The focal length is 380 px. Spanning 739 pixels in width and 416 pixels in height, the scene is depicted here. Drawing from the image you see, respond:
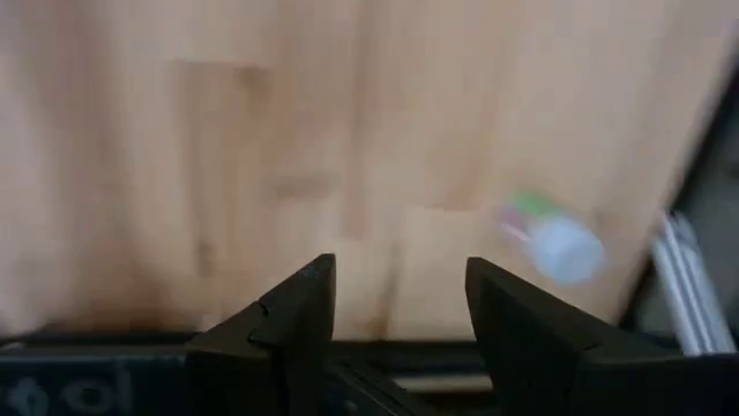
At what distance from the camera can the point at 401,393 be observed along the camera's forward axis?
293mm

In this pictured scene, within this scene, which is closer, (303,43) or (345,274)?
(303,43)

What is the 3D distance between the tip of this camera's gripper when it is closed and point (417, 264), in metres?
0.170

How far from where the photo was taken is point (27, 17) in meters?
0.188

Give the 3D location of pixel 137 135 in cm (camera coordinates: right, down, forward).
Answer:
(-13.7, -4.4, 21.7)

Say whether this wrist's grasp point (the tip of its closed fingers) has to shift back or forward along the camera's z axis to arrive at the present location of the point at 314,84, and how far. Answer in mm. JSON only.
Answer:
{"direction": "forward", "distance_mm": 109}

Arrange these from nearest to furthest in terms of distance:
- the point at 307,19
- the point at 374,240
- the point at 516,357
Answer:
the point at 516,357 → the point at 307,19 → the point at 374,240

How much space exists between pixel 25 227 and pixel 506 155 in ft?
1.017

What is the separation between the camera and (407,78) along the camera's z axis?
223 mm

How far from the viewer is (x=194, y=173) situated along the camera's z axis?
0.230 m

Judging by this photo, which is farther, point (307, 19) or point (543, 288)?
point (543, 288)

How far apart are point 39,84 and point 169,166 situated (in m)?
0.075

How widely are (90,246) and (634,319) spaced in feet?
1.385

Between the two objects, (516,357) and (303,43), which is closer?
(516,357)

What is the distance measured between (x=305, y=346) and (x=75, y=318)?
270mm

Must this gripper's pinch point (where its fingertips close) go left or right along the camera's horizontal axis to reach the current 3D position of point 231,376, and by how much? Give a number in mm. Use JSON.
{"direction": "left", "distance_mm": 28}

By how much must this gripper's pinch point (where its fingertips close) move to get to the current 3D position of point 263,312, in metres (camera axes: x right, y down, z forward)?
(-0.031, 0.001, -0.038)

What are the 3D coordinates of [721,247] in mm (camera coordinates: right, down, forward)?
(291, 31, 308)

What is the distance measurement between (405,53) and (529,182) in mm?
123

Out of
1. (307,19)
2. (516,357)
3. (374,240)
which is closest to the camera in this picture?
(516,357)

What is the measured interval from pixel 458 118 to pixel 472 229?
8.1 centimetres

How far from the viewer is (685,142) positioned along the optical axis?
10.47 inches

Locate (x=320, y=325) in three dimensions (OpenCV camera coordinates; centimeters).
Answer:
(-1.2, 2.7, 8.7)

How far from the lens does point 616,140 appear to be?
0.258 meters

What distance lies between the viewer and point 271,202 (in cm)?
24.3

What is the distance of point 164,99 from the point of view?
0.211m

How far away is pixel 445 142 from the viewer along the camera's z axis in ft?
0.795
